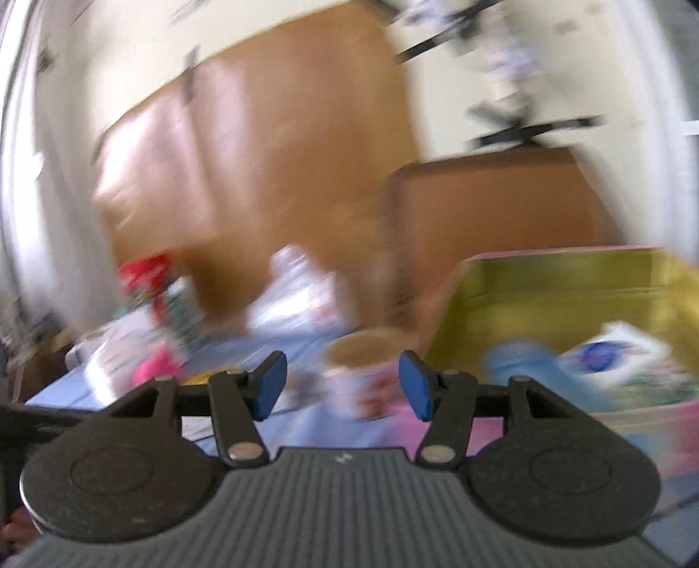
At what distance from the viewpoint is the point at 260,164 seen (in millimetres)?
522

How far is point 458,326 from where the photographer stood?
342mm

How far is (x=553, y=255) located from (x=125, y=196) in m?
0.827

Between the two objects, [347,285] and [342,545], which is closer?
[342,545]

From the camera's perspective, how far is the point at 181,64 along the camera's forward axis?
500 mm

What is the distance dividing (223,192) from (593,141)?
0.645 metres

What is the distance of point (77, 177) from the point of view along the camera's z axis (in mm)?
662

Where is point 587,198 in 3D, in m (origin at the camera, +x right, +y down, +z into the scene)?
(0.355, -0.118, 0.356)

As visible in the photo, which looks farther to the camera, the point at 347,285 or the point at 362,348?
the point at 347,285

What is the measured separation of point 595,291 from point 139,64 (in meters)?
0.971

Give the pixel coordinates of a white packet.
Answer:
[621, 358]

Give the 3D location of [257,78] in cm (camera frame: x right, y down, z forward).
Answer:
(-14.1, -34.6, 47.0)

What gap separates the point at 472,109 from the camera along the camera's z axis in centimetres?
40.6

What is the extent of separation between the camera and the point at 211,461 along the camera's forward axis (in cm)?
5.2

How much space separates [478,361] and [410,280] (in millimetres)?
186

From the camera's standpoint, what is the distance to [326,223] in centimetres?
52.5

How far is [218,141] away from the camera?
52.7 centimetres

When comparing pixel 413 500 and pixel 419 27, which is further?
pixel 419 27
